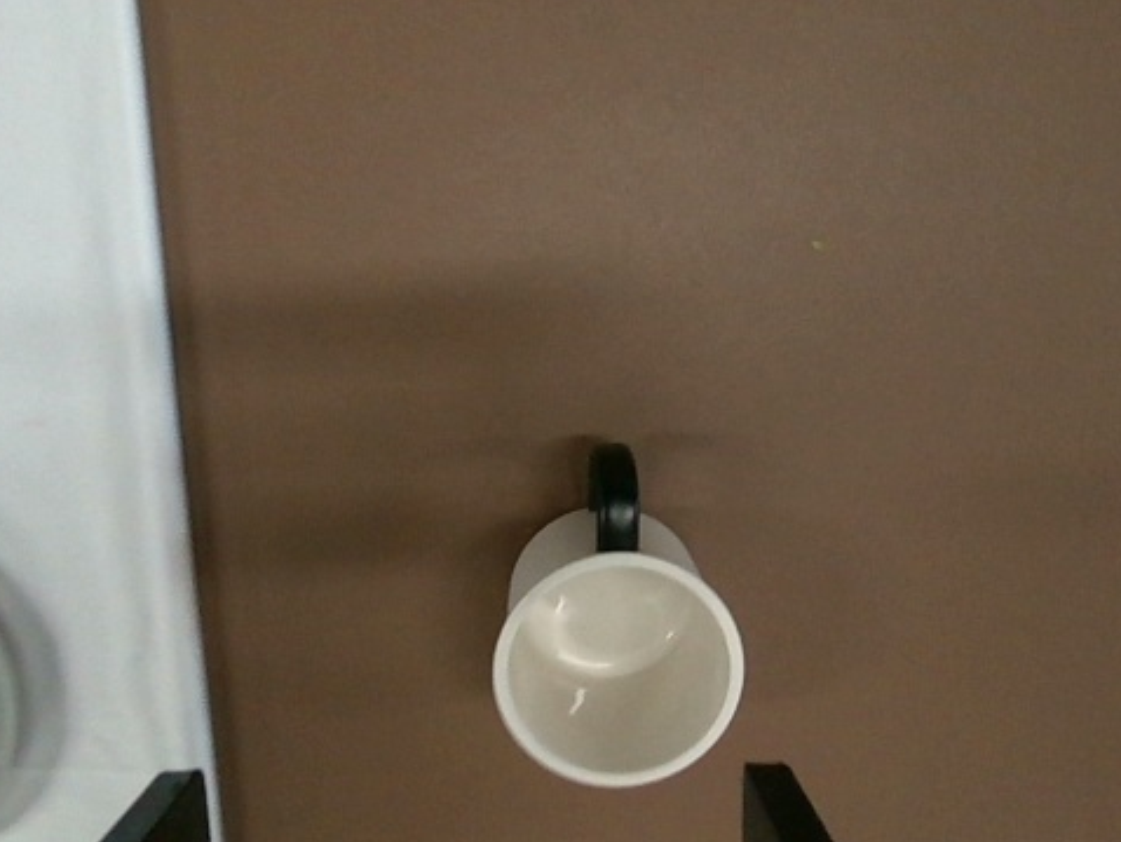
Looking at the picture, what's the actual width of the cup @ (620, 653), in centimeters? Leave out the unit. 9
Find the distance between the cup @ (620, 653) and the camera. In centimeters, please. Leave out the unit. 42
